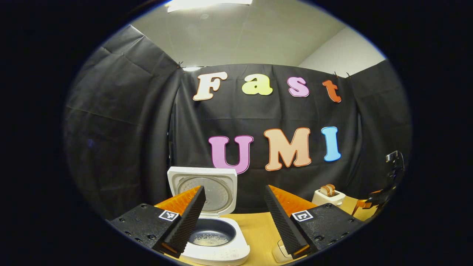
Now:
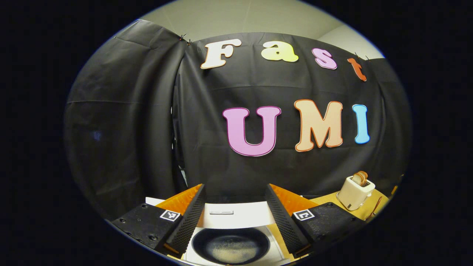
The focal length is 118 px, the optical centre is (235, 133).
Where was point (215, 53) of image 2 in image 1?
[205, 86]
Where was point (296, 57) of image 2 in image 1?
[271, 90]
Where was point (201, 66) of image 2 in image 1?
[193, 98]
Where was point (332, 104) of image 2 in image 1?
[299, 130]
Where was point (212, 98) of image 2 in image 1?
[201, 127]
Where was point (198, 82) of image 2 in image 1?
[190, 112]
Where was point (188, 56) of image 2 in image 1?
[183, 85]
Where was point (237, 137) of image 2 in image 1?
[219, 159]
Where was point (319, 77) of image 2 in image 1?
[289, 106]
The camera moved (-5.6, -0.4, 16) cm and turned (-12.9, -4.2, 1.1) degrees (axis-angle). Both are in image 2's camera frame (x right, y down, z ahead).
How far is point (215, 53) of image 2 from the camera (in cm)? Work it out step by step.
Match in image 1: (205, 86)
Lens distortion: too large to triangulate
Depth by eye ≈ 61.0 cm
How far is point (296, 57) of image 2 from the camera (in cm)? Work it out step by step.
Match in image 1: (271, 90)
Lens distortion: too large to triangulate
Depth by eye ≈ 47.5 cm
